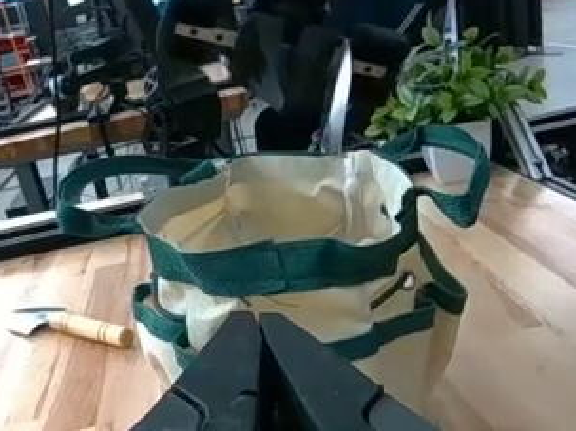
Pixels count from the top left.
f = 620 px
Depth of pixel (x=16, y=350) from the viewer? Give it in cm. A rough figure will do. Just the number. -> 53
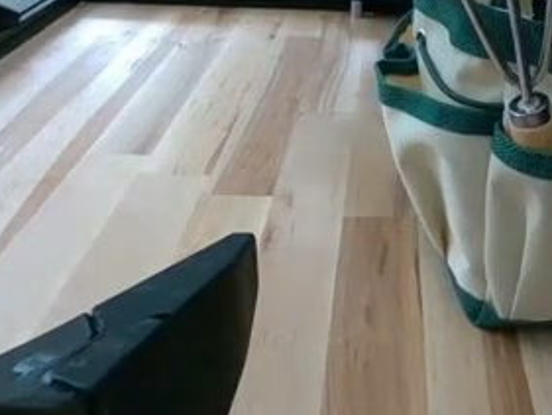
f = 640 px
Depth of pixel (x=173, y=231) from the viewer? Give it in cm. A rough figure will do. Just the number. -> 40
